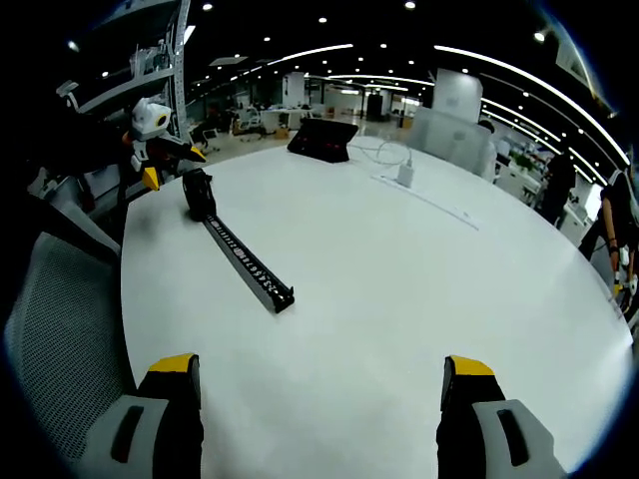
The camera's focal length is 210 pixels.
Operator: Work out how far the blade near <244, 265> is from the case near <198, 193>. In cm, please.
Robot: 18.8 cm.
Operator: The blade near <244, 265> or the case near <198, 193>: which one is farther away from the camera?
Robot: The case.
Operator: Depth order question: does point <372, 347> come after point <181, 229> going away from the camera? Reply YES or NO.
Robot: NO.
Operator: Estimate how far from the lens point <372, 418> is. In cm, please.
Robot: 13.1 cm.
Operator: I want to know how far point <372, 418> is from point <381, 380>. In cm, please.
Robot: 3.7 cm.
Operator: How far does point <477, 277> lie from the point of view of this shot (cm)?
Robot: 25.2 cm.
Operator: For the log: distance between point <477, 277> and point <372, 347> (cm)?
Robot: 20.4 cm.
